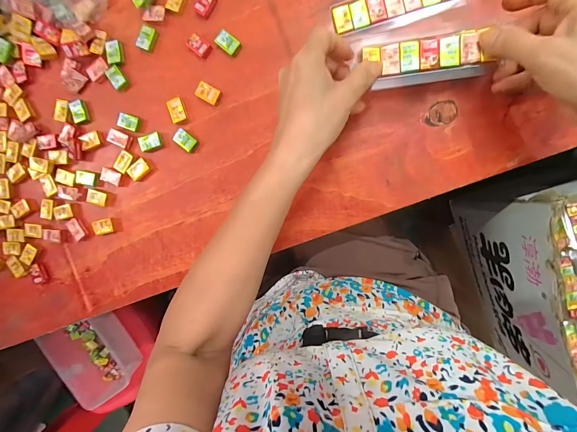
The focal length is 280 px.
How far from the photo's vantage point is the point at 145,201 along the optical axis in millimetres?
346

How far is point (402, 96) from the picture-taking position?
0.281 metres

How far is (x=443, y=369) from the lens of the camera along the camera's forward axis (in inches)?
8.23

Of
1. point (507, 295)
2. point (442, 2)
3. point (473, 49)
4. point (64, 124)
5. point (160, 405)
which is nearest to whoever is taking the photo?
point (160, 405)

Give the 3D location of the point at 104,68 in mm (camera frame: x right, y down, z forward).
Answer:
(-210, -170, 330)

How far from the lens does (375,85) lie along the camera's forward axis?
28.5 cm

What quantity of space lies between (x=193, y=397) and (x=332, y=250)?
22.3cm

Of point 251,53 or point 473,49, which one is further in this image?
point 251,53

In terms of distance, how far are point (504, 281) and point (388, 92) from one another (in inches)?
14.37

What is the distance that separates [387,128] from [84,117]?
0.351 m

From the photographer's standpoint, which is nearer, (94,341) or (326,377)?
(326,377)

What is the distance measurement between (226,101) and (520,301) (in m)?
0.488

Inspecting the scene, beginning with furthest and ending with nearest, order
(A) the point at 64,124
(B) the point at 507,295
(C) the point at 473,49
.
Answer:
1. (B) the point at 507,295
2. (A) the point at 64,124
3. (C) the point at 473,49

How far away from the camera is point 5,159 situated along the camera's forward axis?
14.09 inches

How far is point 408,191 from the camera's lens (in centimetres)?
29.4

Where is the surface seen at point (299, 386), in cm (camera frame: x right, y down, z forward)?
(0.9, 12.4, 21.3)

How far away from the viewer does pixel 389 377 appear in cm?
21.0

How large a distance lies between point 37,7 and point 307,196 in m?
0.369

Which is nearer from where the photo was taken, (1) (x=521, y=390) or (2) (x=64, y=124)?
(1) (x=521, y=390)

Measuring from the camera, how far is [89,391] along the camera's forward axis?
0.742 m

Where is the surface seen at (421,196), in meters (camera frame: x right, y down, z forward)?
(0.141, -0.021, 0.292)

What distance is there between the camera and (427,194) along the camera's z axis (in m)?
0.290

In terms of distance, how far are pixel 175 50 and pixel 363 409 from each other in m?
0.386
